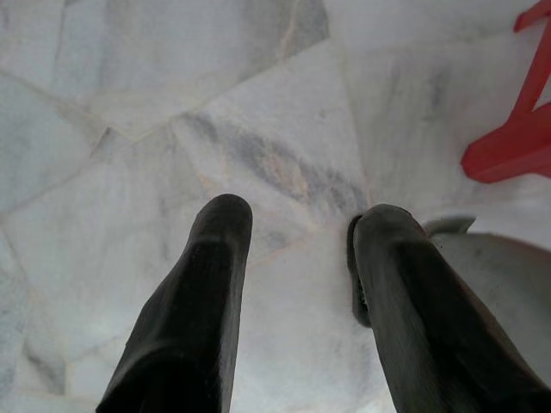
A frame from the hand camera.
What distance separates the spot at (476, 309) from the camera? Answer in a sentence.
Answer: Looking through the camera, the spot at (476, 309) is about 6.1 centimeters away.
From where this photo was taken, how far away is the spot at (405, 76)? Answer in a sentence.
Answer: The camera sees the spot at (405, 76) at a depth of 63.6 centimeters.
how far apart the spot at (345, 292) and the spot at (405, 76)
Answer in a sentence.
Answer: The vector from the spot at (345, 292) to the spot at (405, 76) has a length of 40.8 centimeters.
